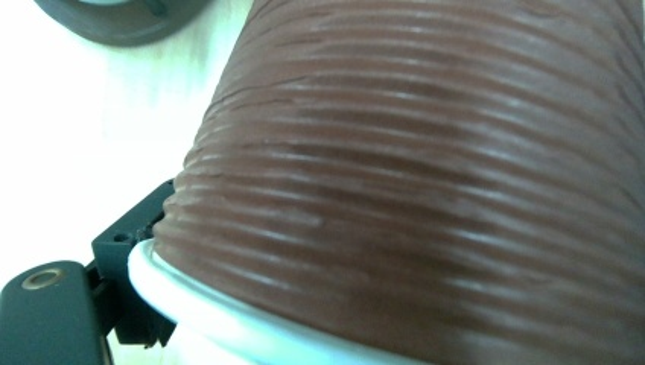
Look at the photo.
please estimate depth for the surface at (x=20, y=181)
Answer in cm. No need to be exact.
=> about 18 centimetres
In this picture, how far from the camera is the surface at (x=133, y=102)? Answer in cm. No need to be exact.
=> about 18 centimetres
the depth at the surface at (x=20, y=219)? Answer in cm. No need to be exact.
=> about 18 centimetres
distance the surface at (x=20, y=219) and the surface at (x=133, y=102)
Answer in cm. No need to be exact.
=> about 9 centimetres
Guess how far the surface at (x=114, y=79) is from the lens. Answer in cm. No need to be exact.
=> about 18 centimetres
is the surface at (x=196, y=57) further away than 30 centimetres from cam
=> nope
